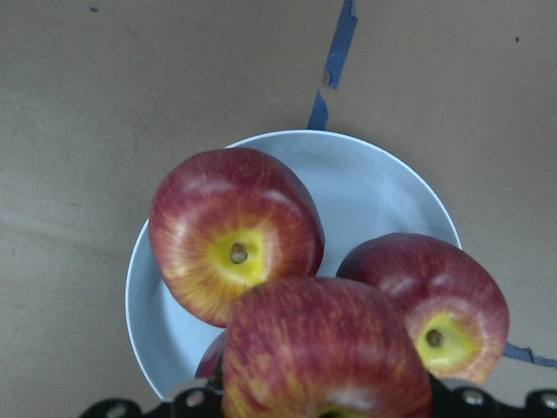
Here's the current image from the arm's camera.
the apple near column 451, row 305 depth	16.6 cm
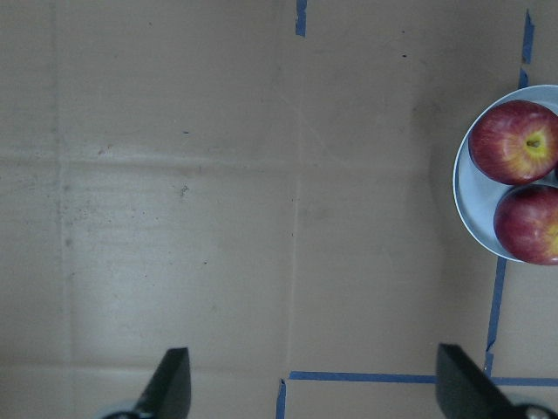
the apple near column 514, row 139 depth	35.9 cm
